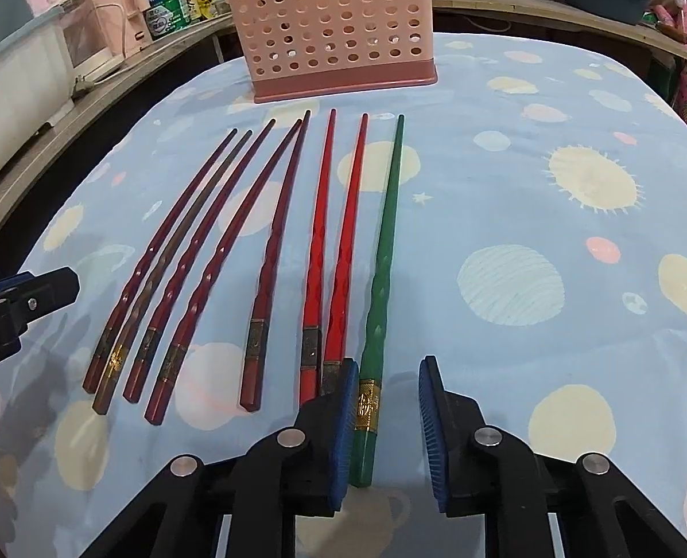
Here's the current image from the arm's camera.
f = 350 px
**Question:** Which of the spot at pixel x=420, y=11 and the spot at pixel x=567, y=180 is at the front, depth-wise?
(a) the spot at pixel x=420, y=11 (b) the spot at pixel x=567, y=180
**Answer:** b

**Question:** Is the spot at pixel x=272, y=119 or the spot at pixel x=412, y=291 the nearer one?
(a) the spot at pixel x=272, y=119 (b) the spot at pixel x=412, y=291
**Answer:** b

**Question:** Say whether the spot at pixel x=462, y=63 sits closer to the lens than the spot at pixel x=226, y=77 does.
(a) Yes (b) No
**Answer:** a

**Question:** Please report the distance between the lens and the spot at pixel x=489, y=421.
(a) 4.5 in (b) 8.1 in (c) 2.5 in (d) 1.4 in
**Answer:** a

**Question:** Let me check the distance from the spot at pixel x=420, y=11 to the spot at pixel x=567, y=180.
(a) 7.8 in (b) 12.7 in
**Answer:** a

